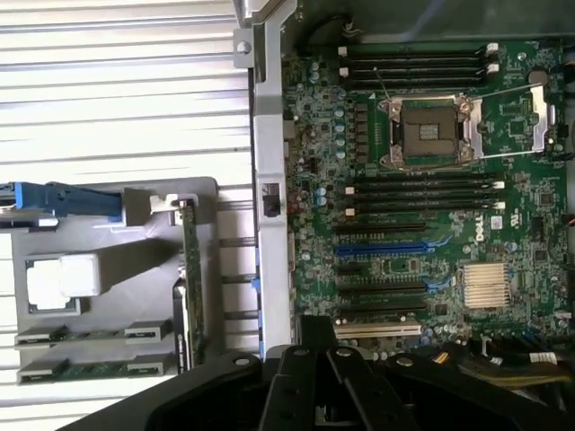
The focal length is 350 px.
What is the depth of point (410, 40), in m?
0.35
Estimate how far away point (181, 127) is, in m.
0.38
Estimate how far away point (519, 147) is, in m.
0.36
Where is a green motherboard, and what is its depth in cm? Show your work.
Pixel: (428, 153)
Edge pixels: (423, 44), (435, 344)
Apparent size = sqrt((435 - 423)^2 + (344 - 44)^2) = 300 px
Physical size: about 30.2 cm
Depth = focal length * physical size / apparent size = 350 * 30.2 / 300 = 35.2 cm
